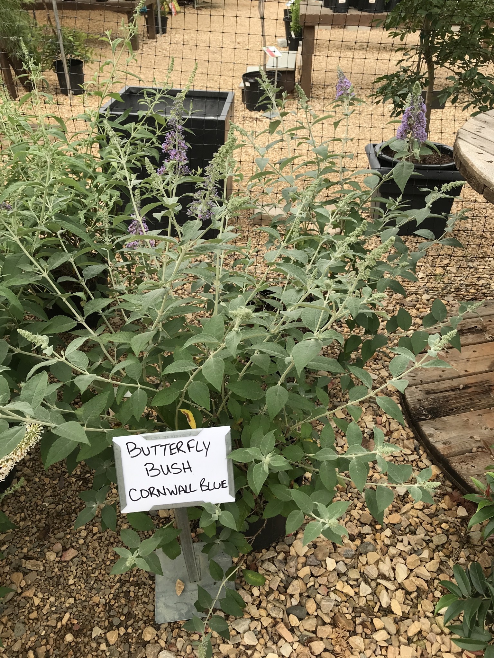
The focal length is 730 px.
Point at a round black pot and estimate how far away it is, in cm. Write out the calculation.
Pixel: (417, 165)
Edge pixels: (376, 156), (454, 162)
Apparent size = √((454 - 376)² + (162 - 156)²) = 78 px
Actual size ≈ 32.0 cm
Distance = focal length · actual size / apparent size = 730 · 32.0 / 78 = 299.5 cm
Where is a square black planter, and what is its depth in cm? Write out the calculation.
Pixel: (198, 124)
Edge pixels: (108, 101), (219, 146)
Apparent size = √((219 - 108)² + (146 - 101)²) = 120 px
Actual size ≈ 47.1 cm
Distance = focal length · actual size / apparent size = 730 · 47.1 / 120 = 286.5 cm
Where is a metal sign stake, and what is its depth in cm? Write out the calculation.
Pixel: (187, 545)
Edge pixels: (179, 507), (196, 582)
Apparent size = √((196 - 179)² + (582 - 507)²) = 77 px
Actual size ≈ 17.5 cm
Distance = focal length · actual size / apparent size = 730 · 17.5 / 77 = 165.9 cm
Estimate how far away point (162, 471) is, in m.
1.489
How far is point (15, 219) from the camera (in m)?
1.636
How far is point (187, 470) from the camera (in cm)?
149.5
